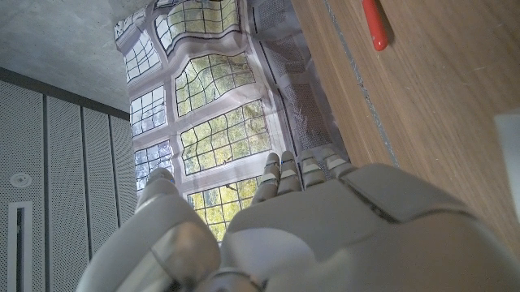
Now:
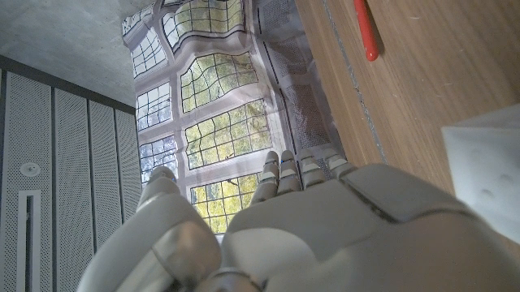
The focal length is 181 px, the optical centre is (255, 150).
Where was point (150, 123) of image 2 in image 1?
[145, 128]
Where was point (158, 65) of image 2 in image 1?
[152, 68]
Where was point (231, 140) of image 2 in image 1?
[229, 143]
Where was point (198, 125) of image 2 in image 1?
[194, 128]
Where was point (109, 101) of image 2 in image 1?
[104, 108]
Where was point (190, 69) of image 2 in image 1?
[184, 71]
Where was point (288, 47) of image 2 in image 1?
[285, 46]
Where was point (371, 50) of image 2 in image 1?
[380, 39]
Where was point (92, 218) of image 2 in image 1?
[87, 229]
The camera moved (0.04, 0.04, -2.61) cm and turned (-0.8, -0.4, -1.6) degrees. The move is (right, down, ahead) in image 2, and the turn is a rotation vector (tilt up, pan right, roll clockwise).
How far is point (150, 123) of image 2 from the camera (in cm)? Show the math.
In image 1: (145, 128)
Lens distortion: small
Corrected for the turn = (145, 128) rotated by (0.8, 0.4, 1.6) degrees = (147, 122)
Parallax in x = 147 - 150 = -3 px, too small to triangulate
Depth by eye ≈ 80.9 cm
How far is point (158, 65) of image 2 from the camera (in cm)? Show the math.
In image 1: (152, 68)
Lens distortion: small, but non-square pixels can throw off triangulation
Depth by eye ≈ 84.6 cm
